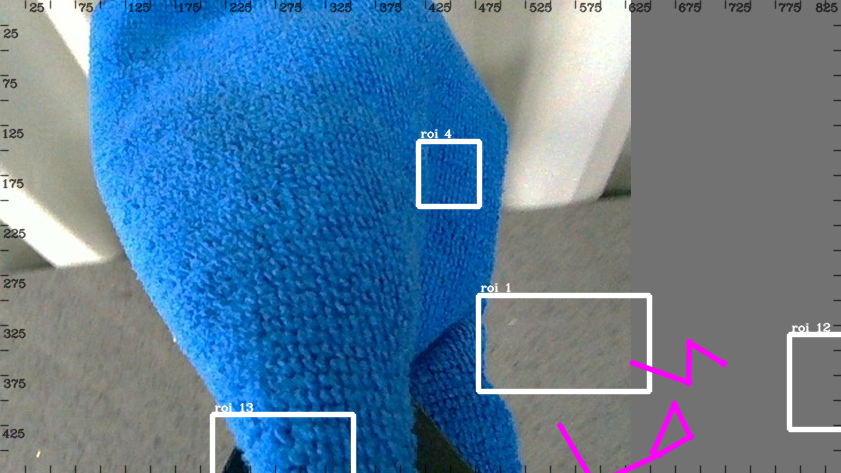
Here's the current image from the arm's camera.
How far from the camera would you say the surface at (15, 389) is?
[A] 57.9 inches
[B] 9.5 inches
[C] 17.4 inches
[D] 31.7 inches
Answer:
C
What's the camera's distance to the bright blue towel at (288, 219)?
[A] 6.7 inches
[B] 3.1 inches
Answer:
B
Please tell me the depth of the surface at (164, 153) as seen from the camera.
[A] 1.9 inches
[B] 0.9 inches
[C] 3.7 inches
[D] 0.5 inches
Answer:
C
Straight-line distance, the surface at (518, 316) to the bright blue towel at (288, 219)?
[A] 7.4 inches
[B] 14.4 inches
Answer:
B
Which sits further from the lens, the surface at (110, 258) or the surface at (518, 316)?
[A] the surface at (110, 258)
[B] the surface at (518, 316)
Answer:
A
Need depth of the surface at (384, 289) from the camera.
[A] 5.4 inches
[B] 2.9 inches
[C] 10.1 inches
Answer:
B
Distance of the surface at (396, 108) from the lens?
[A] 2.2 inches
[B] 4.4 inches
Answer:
B
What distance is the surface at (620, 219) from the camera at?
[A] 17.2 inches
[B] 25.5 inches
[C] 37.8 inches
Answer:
A
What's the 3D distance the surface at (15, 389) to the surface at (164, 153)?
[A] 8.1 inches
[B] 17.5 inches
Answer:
B
